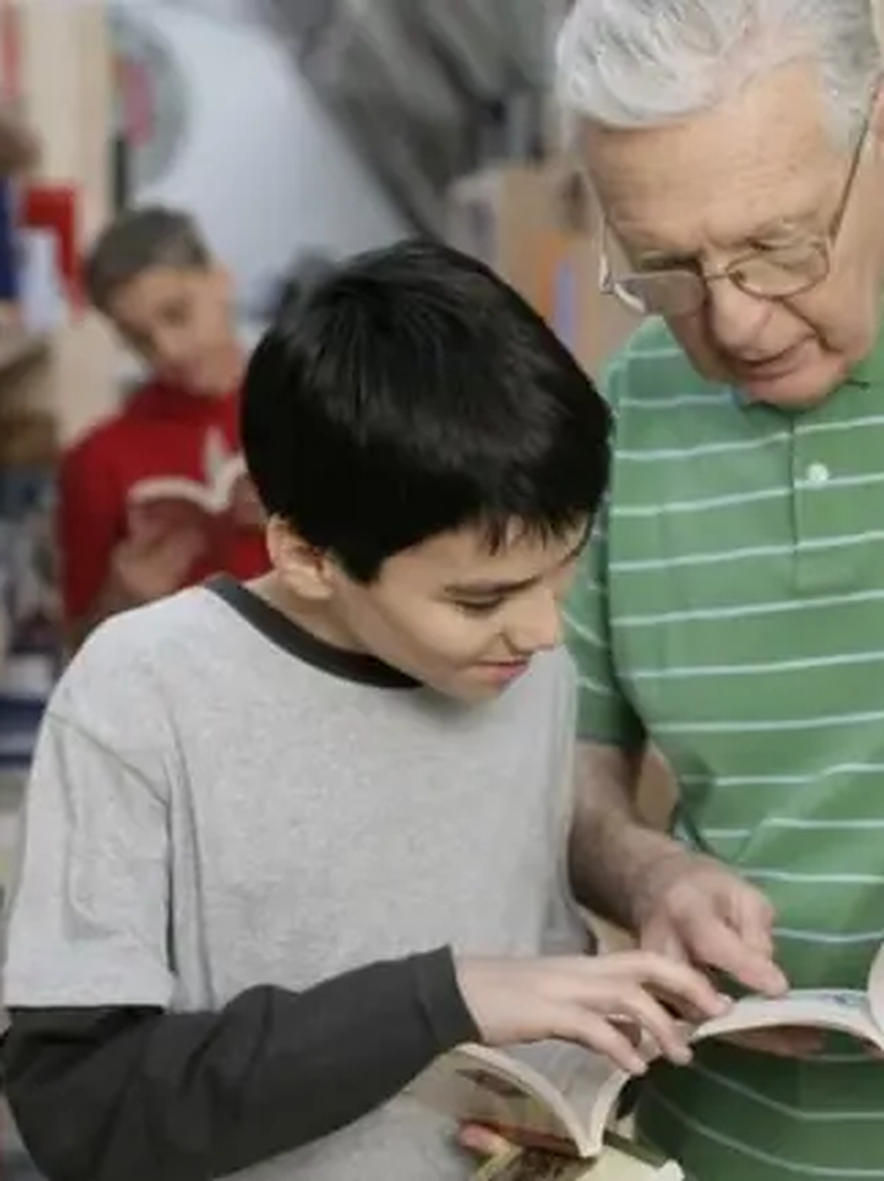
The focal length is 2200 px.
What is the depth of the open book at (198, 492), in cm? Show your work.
Edge pixels: (126, 495), (255, 495)
Real size ≈ 18.0 cm
Apparent size = 255 − 126 = 129 px
Depth = focal length × real size / apparent size = 2200 × 18.0 / 129 = 307.0 cm
